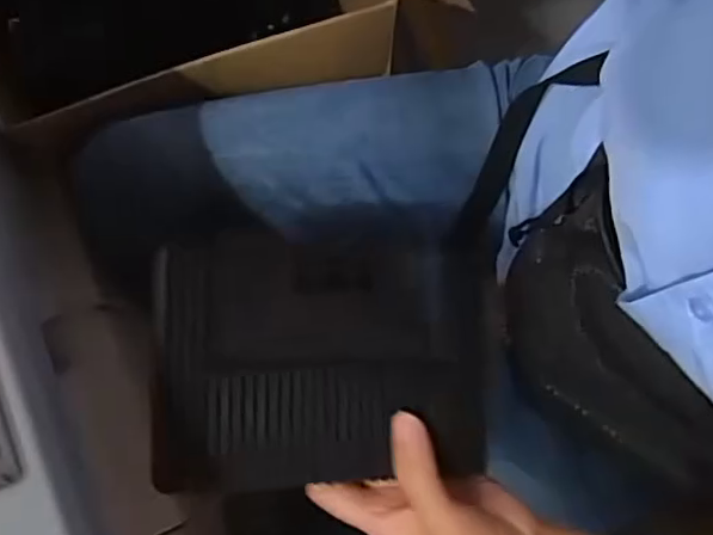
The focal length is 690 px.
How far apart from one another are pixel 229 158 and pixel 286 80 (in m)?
0.095

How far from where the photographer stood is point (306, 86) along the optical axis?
1.849 feet

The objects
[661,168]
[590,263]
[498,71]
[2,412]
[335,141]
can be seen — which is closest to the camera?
[2,412]

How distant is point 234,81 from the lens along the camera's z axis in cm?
54.3

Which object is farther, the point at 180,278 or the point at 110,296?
the point at 110,296

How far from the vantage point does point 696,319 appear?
0.293 meters

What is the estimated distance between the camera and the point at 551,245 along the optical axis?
441mm

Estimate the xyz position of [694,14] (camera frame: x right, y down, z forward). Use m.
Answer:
(0.132, -0.099, 0.273)

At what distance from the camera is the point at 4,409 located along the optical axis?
0.262 metres

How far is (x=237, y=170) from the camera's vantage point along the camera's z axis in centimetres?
51.0

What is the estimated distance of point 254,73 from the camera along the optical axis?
540mm

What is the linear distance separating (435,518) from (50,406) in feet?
0.659

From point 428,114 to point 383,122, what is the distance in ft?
0.117

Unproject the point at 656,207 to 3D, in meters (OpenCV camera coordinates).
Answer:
(0.132, -0.027, 0.307)

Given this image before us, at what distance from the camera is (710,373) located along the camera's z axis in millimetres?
300

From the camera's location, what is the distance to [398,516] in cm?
39.0

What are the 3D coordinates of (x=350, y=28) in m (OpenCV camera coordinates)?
(-0.005, -0.184, 0.530)

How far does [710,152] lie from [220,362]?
0.248 meters

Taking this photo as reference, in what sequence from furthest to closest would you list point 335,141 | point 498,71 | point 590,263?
point 498,71 → point 335,141 → point 590,263

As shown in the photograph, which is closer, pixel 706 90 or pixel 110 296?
pixel 706 90

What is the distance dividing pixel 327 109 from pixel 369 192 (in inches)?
2.82

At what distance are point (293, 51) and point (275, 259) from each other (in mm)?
217

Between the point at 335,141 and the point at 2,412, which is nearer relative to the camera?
the point at 2,412
